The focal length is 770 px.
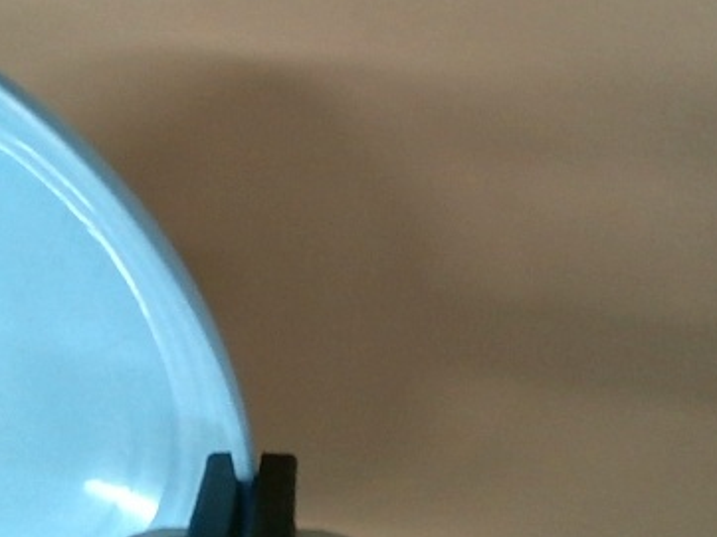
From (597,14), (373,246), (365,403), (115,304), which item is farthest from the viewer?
(365,403)

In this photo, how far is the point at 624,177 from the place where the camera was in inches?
11.16

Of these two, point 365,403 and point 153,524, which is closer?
point 153,524

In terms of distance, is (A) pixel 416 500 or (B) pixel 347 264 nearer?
(B) pixel 347 264

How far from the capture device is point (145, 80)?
0.923 feet

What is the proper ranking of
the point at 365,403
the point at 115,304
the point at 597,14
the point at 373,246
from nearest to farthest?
1. the point at 115,304
2. the point at 597,14
3. the point at 373,246
4. the point at 365,403

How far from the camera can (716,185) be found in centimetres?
28.2

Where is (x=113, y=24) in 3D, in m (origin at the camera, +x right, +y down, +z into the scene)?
(-0.091, -0.091, 0.275)

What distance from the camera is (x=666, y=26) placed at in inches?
10.37

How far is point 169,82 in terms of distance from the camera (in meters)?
0.28

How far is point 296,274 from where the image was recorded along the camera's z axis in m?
0.30

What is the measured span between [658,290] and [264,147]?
159 millimetres

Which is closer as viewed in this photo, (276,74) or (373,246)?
(276,74)

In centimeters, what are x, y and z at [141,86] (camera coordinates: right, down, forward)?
(-8.2, -6.9, 28.2)

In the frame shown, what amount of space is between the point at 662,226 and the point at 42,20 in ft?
0.80

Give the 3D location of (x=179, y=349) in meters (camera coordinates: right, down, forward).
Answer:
(-0.035, 0.016, 0.148)

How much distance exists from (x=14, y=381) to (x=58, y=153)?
0.06 meters

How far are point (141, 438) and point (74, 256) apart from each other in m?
0.04

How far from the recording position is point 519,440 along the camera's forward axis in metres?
0.33

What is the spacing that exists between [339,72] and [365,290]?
3.37 inches

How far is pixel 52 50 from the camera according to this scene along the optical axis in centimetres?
28.0

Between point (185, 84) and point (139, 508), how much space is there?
168 millimetres

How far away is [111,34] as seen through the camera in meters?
0.28
